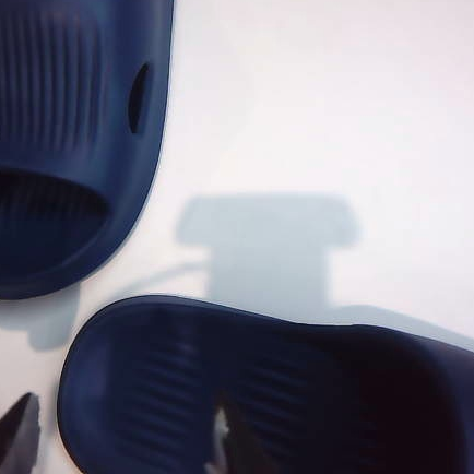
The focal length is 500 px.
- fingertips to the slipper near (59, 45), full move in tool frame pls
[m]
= left: 0.046, up: 0.028, forward: 0.168
